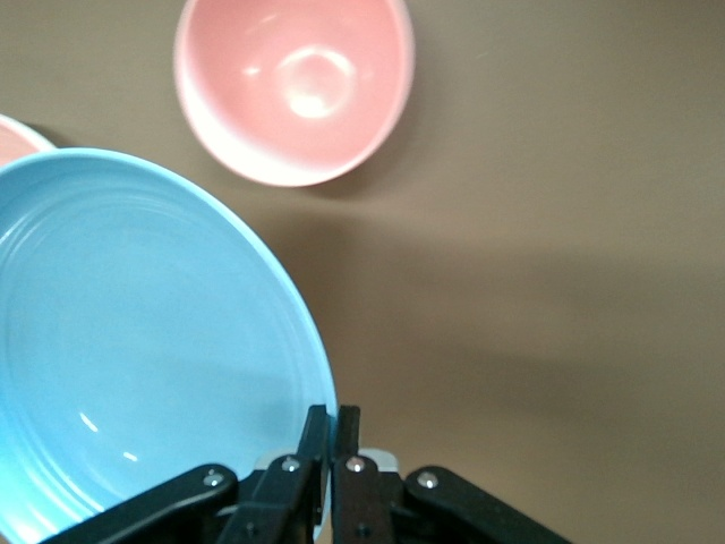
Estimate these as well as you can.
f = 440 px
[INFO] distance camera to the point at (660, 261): 29.0 centimetres
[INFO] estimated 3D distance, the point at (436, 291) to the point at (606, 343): 12.4 centimetres
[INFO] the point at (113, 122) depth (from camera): 32.0 centimetres
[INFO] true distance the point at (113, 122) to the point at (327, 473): 30.6 centimetres
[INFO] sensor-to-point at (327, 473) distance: 13.8 centimetres
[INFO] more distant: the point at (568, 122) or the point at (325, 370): the point at (568, 122)
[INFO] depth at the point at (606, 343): 30.5 centimetres
